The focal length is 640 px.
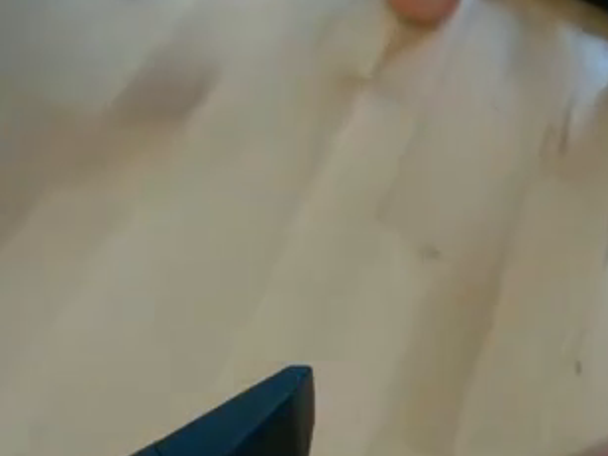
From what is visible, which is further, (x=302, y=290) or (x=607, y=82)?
(x=607, y=82)

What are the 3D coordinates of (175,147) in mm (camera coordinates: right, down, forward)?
(-80, -51, 444)

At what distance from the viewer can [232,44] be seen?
493 millimetres

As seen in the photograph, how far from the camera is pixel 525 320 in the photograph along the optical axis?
398 mm

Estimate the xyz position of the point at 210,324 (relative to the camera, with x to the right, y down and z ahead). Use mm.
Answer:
(-52, 56, 385)

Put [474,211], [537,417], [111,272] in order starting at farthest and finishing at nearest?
[474,211] > [111,272] > [537,417]

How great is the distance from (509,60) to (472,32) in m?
0.039

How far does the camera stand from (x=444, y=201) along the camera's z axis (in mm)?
440

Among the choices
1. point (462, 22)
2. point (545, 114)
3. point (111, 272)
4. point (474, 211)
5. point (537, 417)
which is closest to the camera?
point (537, 417)

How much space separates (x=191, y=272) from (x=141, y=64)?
0.534 feet

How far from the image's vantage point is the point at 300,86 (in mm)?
479

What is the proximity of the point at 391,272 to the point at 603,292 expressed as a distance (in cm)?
15.0

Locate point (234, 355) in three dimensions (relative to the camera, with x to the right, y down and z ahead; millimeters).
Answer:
(-38, 74, 377)

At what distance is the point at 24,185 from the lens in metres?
0.423

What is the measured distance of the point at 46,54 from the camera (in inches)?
18.67

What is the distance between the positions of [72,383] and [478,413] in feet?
0.742

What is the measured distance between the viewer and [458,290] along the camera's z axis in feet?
1.332

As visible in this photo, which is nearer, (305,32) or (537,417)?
(537,417)

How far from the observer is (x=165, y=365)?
37.1 centimetres

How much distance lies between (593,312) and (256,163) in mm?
247

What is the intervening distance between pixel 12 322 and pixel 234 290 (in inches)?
4.62

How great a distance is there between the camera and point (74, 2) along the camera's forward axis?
19.64 inches

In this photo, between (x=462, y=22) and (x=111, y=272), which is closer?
(x=111, y=272)
